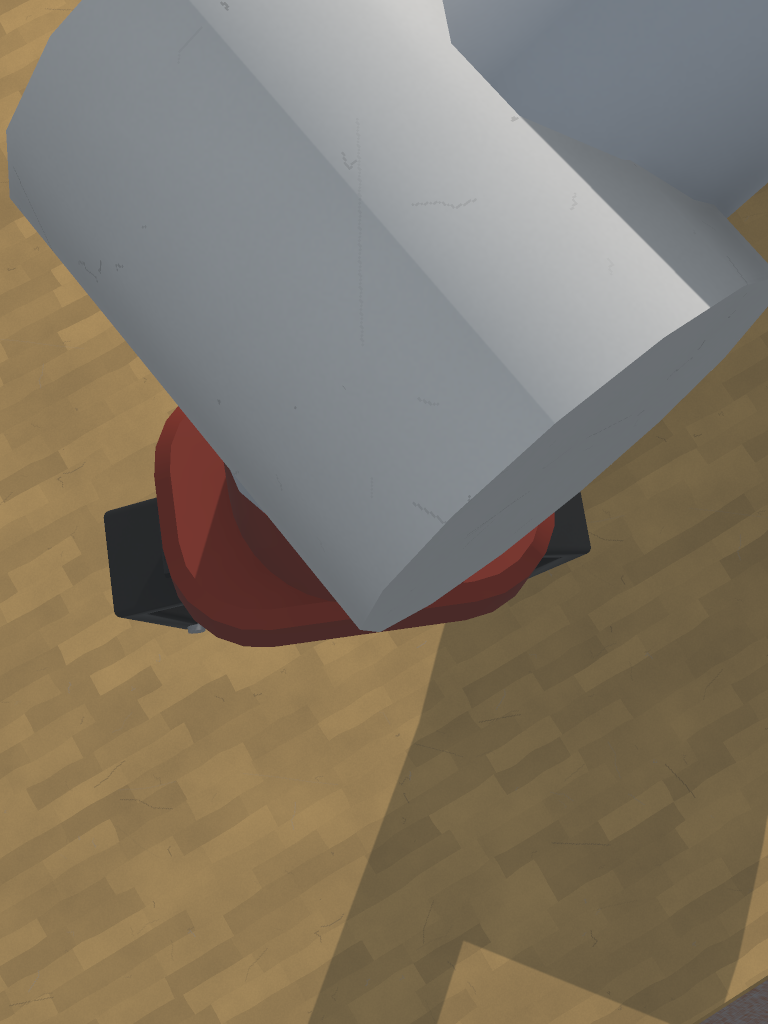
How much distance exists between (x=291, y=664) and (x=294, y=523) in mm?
615

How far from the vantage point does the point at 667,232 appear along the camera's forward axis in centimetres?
19.6

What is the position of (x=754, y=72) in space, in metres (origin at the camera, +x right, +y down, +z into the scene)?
(0.047, -0.056, 0.200)

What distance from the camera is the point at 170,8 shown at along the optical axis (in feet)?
0.649

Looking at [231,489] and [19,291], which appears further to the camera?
[19,291]

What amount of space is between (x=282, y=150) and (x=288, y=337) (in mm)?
23

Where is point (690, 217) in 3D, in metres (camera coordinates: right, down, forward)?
(0.039, -0.038, 0.201)

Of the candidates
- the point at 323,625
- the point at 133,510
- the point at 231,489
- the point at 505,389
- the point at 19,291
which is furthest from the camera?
the point at 19,291

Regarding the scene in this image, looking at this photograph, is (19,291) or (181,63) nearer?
(181,63)

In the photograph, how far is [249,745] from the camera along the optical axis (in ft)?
2.664

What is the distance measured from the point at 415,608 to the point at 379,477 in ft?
0.157

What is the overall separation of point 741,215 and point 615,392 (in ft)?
2.364

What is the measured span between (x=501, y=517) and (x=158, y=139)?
6.9 centimetres

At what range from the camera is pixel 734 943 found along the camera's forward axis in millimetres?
791

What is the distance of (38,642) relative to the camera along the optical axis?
824 mm

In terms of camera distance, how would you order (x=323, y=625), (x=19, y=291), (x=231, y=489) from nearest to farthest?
1. (x=231, y=489)
2. (x=323, y=625)
3. (x=19, y=291)

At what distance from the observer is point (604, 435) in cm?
22.3

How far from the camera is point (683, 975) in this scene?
0.787 metres

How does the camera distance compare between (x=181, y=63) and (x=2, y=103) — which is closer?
(x=181, y=63)

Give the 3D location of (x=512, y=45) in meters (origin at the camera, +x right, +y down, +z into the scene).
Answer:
(0.016, -0.058, 0.198)

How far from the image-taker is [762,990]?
1.420 m

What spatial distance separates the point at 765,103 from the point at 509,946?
646 millimetres

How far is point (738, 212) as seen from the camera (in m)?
0.881
